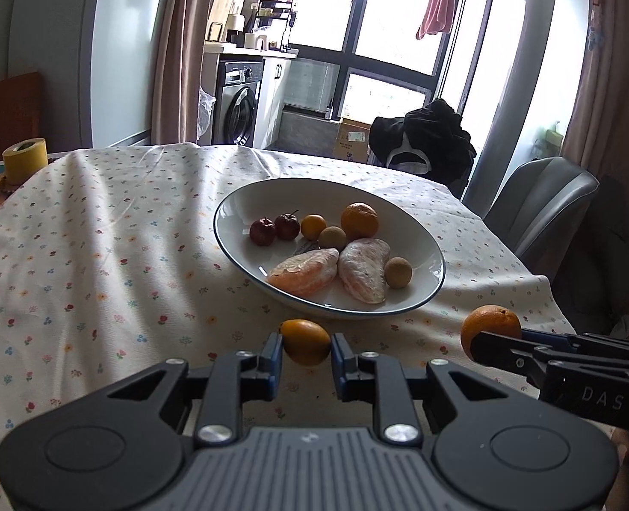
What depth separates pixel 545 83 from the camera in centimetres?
89.8

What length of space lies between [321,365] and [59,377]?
0.176 m

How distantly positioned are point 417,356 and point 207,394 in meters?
0.189

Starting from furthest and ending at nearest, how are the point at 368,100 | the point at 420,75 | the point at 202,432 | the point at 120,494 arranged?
the point at 368,100
the point at 420,75
the point at 202,432
the point at 120,494

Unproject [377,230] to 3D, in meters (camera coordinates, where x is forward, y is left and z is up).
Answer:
(0.320, -0.064, 0.026)

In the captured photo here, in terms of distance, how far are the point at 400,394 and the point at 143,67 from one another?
1.216 m

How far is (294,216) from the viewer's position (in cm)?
30.0

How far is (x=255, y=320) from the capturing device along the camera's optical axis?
0.723 ft

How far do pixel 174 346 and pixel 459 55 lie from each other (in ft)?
8.496

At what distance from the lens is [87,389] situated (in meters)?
0.143

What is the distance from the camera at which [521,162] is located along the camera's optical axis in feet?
3.628

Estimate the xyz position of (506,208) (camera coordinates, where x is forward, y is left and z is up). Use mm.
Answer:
(1119, -783, 198)

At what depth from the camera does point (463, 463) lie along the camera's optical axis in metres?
0.046

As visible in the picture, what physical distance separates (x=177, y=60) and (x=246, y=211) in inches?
40.54

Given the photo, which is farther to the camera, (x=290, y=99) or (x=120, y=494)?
(x=290, y=99)

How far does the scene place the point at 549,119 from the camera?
99.3 centimetres

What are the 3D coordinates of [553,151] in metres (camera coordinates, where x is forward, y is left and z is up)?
(1.015, -1.013, 0.448)

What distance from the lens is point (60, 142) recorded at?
72.0 cm

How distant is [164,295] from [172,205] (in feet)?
0.463

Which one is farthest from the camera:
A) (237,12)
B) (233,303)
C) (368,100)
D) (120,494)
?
(368,100)

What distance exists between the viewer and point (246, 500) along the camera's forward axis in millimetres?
40

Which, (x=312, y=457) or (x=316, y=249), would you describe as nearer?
(x=312, y=457)

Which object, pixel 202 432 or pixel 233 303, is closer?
pixel 202 432
